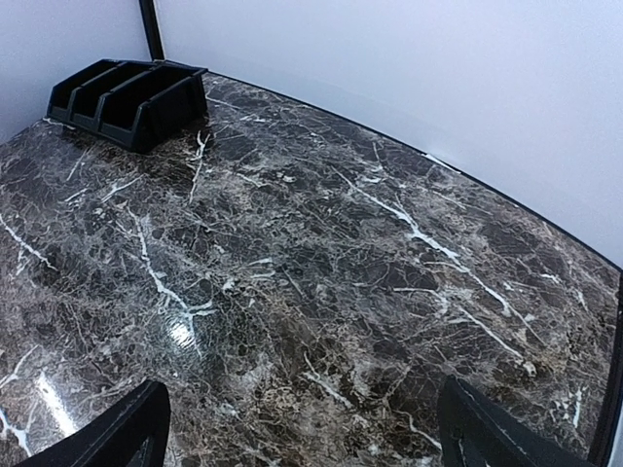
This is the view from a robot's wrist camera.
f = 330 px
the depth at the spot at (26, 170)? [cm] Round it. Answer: 46
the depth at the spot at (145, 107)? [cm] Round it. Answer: 41
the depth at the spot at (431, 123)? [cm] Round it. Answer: 45
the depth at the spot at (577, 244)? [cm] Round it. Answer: 34
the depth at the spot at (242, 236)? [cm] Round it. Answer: 35
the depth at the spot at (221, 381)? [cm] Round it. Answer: 25
